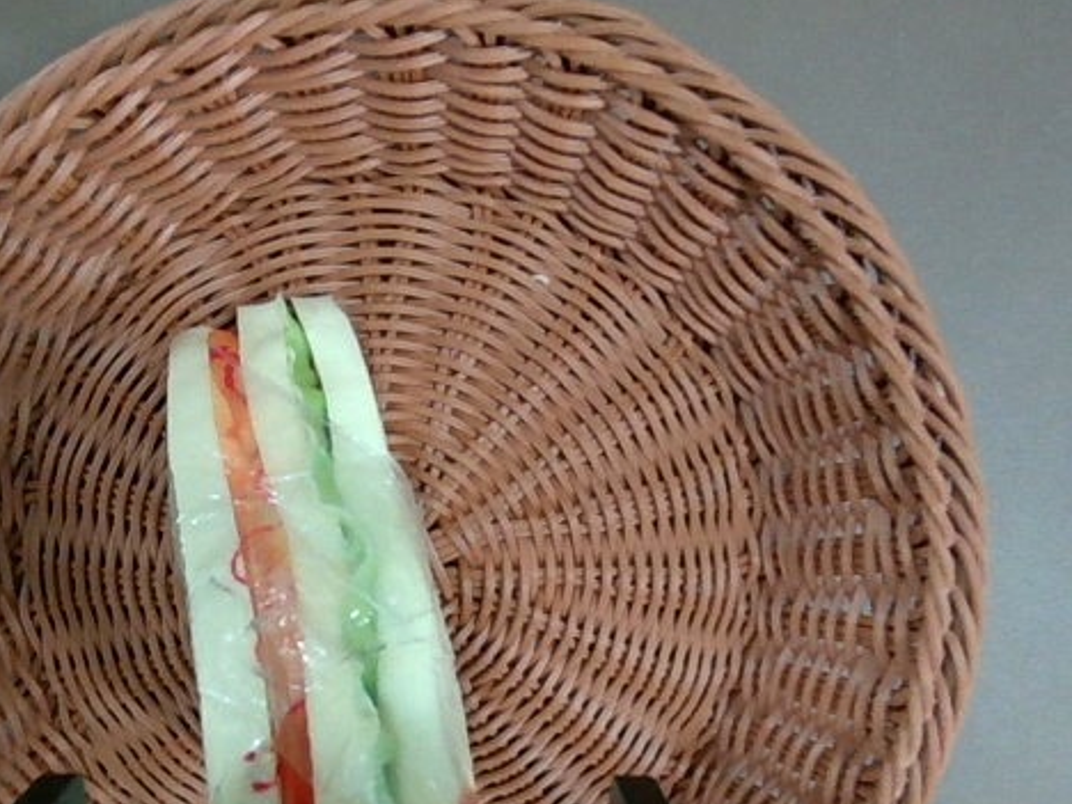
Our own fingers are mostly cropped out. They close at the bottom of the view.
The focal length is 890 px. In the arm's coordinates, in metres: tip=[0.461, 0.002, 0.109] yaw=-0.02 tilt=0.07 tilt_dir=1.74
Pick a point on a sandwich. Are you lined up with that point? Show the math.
Sandwich: at (314, 635)
Spot straight below the gripper: (354, 791)
Gap right in the image ≈ -0.009 m
Gap up in the image ≈ 0.027 m
Image right, in the arm's axes = (cos(yaw), sin(yaw)) = (cos(-0.02), sin(-0.02)) = (1.000, -0.020)
Image up, in the arm's axes = (-sin(yaw), cos(yaw)) = (0.020, 1.000)
Move = gap right × image right + gap up × image up = -0.009 × (1.000, -0.020) + 0.027 × (0.020, 1.000) = (-0.008, 0.027) m
Goal = tip + move = (0.461, 0.002) + (-0.008, 0.027) = (0.453, 0.029) m
Distance to move = √((-0.008)² + 0.027²) = 0.028 m
Lined up (within 0.02 m)? 0.028 ≥ 0.02, so no
